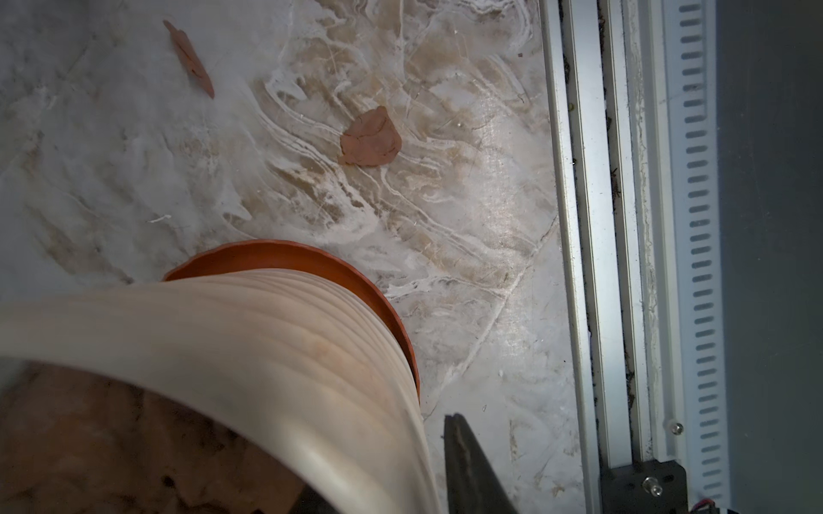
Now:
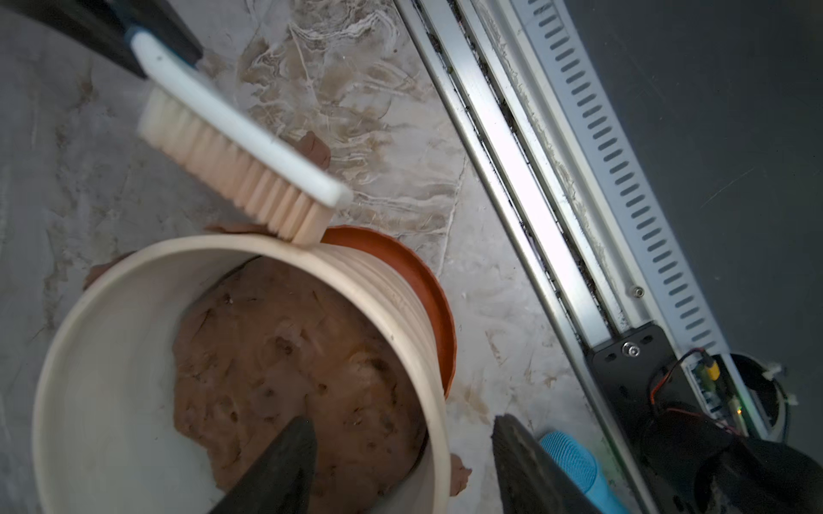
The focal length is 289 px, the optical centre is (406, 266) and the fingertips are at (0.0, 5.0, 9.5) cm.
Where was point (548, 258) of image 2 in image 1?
[602, 360]
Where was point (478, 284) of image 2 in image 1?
[520, 366]
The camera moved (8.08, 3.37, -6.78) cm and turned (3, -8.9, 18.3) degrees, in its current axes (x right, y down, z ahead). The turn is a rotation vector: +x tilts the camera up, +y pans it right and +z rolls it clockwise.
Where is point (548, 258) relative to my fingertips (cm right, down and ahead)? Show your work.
In image 1: (602, 360)
Lens distortion: small
Corrected for the turn = (602, 360) rotated by (-3, 8.9, -18.3) degrees = (706, 306)
Parallax in x = 706 - 548 = 158 px
Pixels from centre = 706 - 406 = 300 px
Depth = (focal length * move right - pixels from centre * move ahead) / parallax = (289 * 8.08 - 300 * (-6.78)) / 158 = (2335.12 - (-2034)) / 158 = 4369.12 / 158 = 27.7 cm
Right of the camera = (x - centre x) * depth / focal length = (548 - 406) * 27.7 / 289 = 13.6 cm
Down from the camera = (y - centre y) * depth / focal length = (258 - 266) * 27.7 / 289 = -0.8 cm
From the fingertips = (right, down, depth) - fingertips = (13.6, -0.8, 27.7) - (0.0, 5.0, 9.5) = (13.6, -5.8, 18.2) cm
Is that point where the fingertips would close? no
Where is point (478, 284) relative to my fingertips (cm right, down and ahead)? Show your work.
In image 1: (520, 366)
Lens distortion: small
Corrected for the turn = (520, 366) rotated by (-3, 8.9, -18.3) degrees = (610, 340)
Parallax in x = 610 - 478 = 132 px
Pixels from centre = 610 - 406 = 204 px
Depth = (focal length * move right - pixels from centre * move ahead) / parallax = (289 * 8.08 - 204 * (-6.78)) / 132 = (2335.12 - (-1383.12)) / 132 = 3718.24 / 132 = 28.2 cm
Right of the camera: about 7.0 cm
Down from the camera: about 1.6 cm
From the fingertips = (right, down, depth) - fingertips = (7.0, 1.6, 28.2) - (0.0, 5.0, 9.5) = (7.0, -3.4, 18.7) cm
Is that point where the fingertips would close? no
